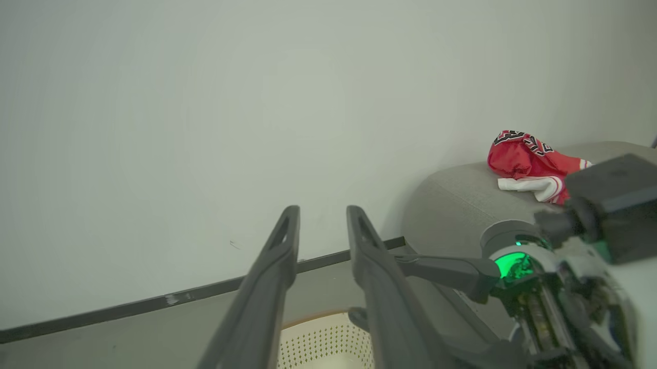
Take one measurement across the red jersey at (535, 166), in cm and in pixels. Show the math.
Physical span ≈ 11.5 cm
Endpoints: (524, 191), (546, 144)
Span in pixels = sqrt((546 - 524)^2 + (191 - 144)^2) = 52 px
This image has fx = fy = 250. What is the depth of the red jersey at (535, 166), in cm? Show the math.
Depth = focal length * physical span / span in pixels = 250 * 11.5 / 52 = 55.3 cm
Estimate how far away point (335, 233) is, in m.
0.782
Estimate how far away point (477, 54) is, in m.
0.640
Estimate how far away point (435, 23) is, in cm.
56.9
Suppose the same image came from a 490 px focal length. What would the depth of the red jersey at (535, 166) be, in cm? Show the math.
Depth = focal length * physical span / span in pixels = 490 * 11.5 / 52 = 108.4 cm
